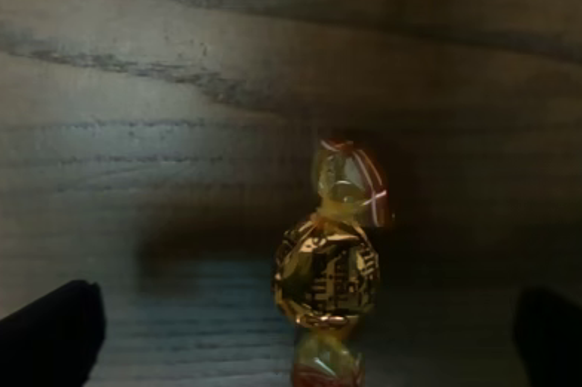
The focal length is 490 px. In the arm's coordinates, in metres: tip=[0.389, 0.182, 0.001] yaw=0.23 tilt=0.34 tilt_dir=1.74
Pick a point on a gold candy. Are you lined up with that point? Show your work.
Gold candy: at (330, 266)
Going straight down, the gripper lands at: (316, 285)
Offset right in the image ≈ 0.003 m
Offset up in the image ≈ 0.004 m
Image right, in the arm's axes = (cos(yaw), sin(yaw)) = (cos(0.23), sin(0.23)) = (0.974, 0.228)
Image up, in the arm's axes = (-sin(yaw), cos(yaw)) = (-0.228, 0.974)
Move = offset right * image right + offset up * image up = 0.003 * (0.974, 0.228) + 0.004 * (-0.228, 0.974) = (0.002, 0.005) m
New position = tip + move = (0.389, 0.182) + (0.002, 0.005) = (0.391, 0.187) m
Distance to move = sqrt(0.002^2 + 0.005^2) = 0.005 m
Lined up (within 0.02 m)? 0.005 < 0.02, so yes
